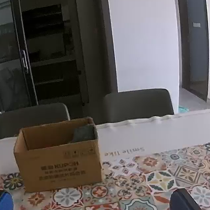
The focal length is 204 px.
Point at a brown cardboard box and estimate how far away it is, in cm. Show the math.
Location: (60, 166)
Edge pixels: (15, 162), (98, 149)
Apparent span = √((98 − 15)² + (162 − 149)²) = 84 px
Real span ≈ 22.9 cm
Depth = focal length × real span / apparent span = 204 × 22.9 / 84 = 55.6 cm
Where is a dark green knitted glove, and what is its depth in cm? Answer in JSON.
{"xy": [84, 133], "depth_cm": 61.8}
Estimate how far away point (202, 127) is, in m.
0.806
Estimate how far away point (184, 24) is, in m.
3.253
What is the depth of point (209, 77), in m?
2.732
